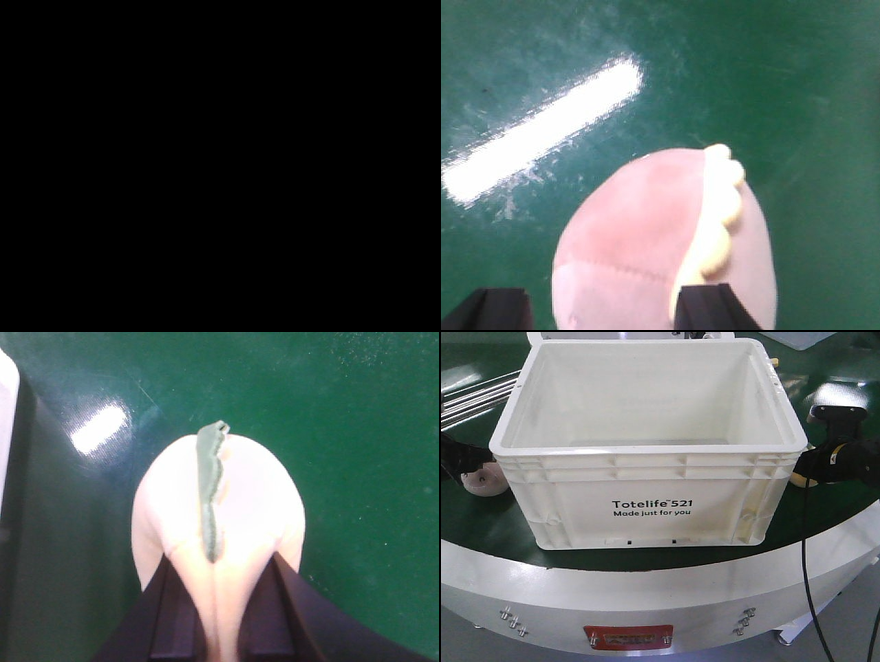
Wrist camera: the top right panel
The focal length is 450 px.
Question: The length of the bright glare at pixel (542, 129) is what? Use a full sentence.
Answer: A ruler laid along the bright glare at pixel (542, 129) would read about 12 centimetres.

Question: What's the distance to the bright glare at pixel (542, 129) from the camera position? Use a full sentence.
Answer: The camera is separated from the bright glare at pixel (542, 129) by 24 centimetres.

